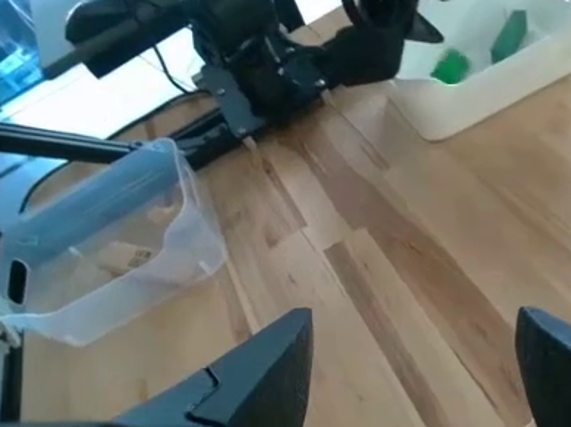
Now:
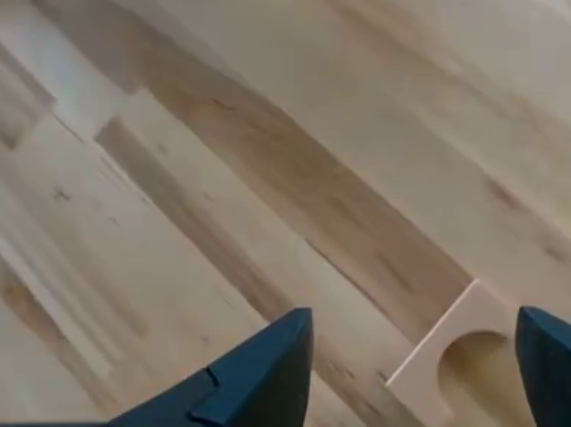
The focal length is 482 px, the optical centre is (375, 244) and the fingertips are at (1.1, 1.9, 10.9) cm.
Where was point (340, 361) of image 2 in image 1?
out of view
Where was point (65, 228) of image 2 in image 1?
[287, 300]
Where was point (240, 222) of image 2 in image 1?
[406, 323]
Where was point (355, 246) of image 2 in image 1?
[485, 358]
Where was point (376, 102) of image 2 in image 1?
[520, 266]
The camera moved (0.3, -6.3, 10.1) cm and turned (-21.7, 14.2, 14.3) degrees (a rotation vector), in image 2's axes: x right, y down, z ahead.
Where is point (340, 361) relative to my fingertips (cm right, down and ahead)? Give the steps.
Same point in image 1: out of view, so can't triangulate
Depth ≈ 23.9 cm
Right of the camera = (x - centre x) × depth / focal length = (340 - 375) × 23.9 / 482 = -1.7 cm
Down from the camera = (y - centre y) × depth / focal length = (361 - 244) × 23.9 / 482 = 5.8 cm
From the fingertips = (right, down, depth) - fingertips = (-1.7, 5.8, 23.9) - (1.1, 1.9, 10.9) = (-2.8, 3.9, 13.0) cm
Between the fingers? no
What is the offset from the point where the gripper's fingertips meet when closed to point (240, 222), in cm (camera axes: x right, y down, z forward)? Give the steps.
Same point in image 1: (406, 323)
Lens distortion: small
Corrected for the turn = (406, 323) rotated by (21.7, -14.2, -14.3) degrees = (281, 144)
Disparity in y = 144 - 222 = -78 px
Pixels from centre = 144 - 244 = -100 px
Depth = (focal length × move down - pixels from centre × move ahead) / disparity = (482 × (-6.3) - (-100) × 10.1) / (-78) = (-3036.6 - (-1010)) / (-78) = -2026.6 / (-78) = 26.0 cm
Right of the camera = (x - centre x) × depth / focal length = (240 - 375) × 26.0 / 482 = -7.3 cm
Down from the camera = (y - centre y) × depth / focal length = (222 - 244) × 26.0 / 482 = -1.2 cm
From the fingertips = (right, down, depth) - fingertips = (-7.3, -1.2, 26.0) - (1.1, 1.9, 10.9) = (-8.4, -3.1, 15.1) cm
Between the fingers? no
